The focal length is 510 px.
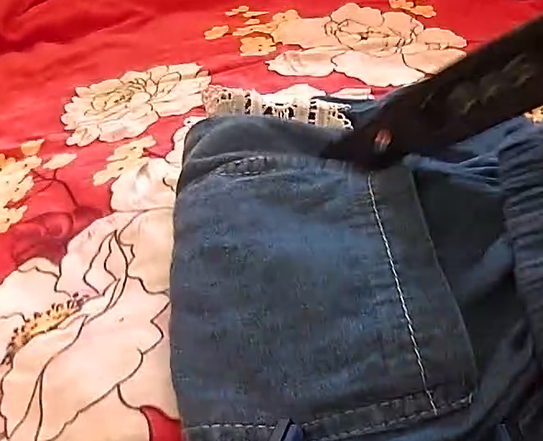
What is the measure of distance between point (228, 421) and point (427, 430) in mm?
51

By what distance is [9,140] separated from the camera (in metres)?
0.334

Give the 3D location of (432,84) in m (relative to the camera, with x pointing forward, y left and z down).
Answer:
(0.114, -0.037, -0.033)

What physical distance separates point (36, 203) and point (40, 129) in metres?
0.097

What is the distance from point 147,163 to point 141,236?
66 mm

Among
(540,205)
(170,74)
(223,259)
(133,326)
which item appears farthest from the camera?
(170,74)

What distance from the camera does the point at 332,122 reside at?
0.716 ft

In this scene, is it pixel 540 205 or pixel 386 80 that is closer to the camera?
pixel 540 205

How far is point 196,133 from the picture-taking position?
0.695ft

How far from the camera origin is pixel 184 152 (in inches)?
8.16

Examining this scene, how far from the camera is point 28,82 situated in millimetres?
412

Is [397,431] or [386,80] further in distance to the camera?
[386,80]

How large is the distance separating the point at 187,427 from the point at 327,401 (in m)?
0.040

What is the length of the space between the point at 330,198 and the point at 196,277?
0.048 m

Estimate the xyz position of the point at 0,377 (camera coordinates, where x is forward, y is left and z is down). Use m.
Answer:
(0.168, 0.107, 0.052)

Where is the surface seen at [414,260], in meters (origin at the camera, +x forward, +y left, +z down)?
(0.136, -0.039, 0.011)

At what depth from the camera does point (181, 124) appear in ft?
1.026

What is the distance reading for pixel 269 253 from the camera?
0.148 m

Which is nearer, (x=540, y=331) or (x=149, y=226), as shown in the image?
(x=540, y=331)

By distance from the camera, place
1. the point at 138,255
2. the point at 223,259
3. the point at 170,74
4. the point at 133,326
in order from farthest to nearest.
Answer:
the point at 170,74
the point at 138,255
the point at 133,326
the point at 223,259

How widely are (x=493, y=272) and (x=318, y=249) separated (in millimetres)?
50

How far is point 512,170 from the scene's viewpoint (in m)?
0.141

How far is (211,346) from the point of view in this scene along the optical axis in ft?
0.457
